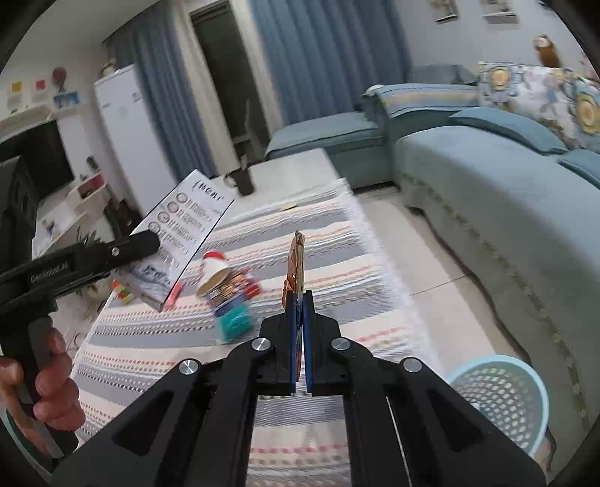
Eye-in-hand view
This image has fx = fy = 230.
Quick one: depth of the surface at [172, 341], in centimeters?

32.9cm

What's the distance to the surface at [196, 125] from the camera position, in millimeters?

2018mm

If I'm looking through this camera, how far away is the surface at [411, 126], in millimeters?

988mm

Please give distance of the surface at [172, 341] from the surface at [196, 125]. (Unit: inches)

93.0in

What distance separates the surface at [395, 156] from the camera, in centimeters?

112.9cm

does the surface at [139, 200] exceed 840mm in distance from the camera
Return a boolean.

true

